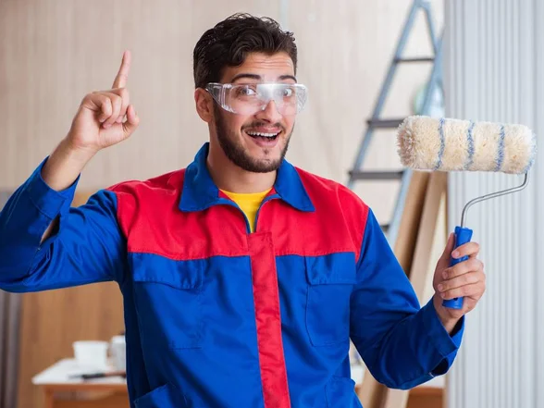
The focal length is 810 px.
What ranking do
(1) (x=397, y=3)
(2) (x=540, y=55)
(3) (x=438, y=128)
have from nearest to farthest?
(3) (x=438, y=128) < (2) (x=540, y=55) < (1) (x=397, y=3)

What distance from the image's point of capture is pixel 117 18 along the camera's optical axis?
19.3 ft

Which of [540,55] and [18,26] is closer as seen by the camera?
[540,55]

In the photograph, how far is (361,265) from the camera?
193 cm

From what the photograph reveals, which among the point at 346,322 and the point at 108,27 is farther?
the point at 108,27

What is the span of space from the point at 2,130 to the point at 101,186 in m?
0.84

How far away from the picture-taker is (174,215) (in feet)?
6.20

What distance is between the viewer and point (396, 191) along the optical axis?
5762mm

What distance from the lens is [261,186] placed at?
1.95 m

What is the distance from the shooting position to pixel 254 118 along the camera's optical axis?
74.0 inches

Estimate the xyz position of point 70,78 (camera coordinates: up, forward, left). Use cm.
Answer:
(91, 586, 146)

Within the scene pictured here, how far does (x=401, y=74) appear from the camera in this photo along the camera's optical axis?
5773mm

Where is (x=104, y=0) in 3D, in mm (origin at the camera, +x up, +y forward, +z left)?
(1486, 5902, 1226)

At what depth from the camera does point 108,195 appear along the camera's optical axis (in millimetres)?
1885

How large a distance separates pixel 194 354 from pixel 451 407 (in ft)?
3.80

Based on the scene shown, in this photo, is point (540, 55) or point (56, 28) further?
point (56, 28)

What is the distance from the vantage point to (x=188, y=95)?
587cm

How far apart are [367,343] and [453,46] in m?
1.12

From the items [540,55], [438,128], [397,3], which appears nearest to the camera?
[438,128]

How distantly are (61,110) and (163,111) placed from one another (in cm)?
74

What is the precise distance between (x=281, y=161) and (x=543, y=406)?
1256 millimetres

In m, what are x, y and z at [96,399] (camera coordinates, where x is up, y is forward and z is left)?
(-1.05, 4.34, 0.94)

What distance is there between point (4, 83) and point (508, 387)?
4.52m
